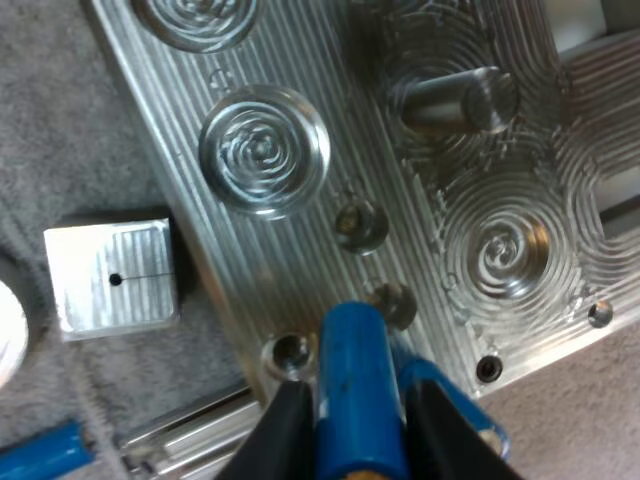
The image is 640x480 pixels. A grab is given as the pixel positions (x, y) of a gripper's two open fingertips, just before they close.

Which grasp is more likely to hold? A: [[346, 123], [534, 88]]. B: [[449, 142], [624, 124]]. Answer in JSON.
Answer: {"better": "A", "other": "finger_hits_object"}

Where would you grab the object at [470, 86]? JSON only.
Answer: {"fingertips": [[437, 38], [446, 170]]}

